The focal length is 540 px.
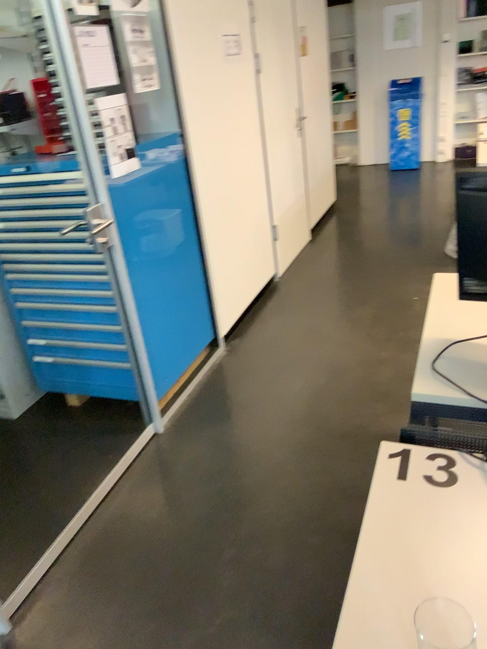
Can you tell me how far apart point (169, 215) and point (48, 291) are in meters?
0.69

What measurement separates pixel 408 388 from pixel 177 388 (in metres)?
1.16

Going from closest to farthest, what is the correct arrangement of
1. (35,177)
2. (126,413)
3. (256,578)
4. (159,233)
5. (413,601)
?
(413,601) < (256,578) < (35,177) < (159,233) < (126,413)

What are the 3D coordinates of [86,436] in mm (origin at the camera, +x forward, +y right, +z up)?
(2592, -751, -571)

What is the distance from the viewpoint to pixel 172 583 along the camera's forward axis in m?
1.77

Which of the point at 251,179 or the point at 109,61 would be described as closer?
the point at 109,61

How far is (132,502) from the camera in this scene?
2135 millimetres

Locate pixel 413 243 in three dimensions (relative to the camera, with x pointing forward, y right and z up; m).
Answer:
(4.53, 1.44, 0.62)

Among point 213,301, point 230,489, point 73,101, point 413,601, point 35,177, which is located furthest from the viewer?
point 213,301

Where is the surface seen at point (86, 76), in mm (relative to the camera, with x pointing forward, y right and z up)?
(1950, -565, 874)

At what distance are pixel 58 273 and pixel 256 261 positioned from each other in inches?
59.5

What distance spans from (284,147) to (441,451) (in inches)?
130

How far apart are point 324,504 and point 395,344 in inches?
50.7

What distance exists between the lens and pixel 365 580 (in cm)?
87

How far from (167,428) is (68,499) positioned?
546 mm

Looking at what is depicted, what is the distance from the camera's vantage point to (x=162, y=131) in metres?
2.67

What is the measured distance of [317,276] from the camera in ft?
13.4

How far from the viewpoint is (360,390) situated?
268 centimetres

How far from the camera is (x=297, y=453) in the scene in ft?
7.50

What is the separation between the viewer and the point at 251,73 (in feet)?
11.2

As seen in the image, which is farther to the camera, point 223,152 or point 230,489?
point 223,152

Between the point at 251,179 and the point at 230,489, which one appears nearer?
the point at 230,489

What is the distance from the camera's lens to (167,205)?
257 cm
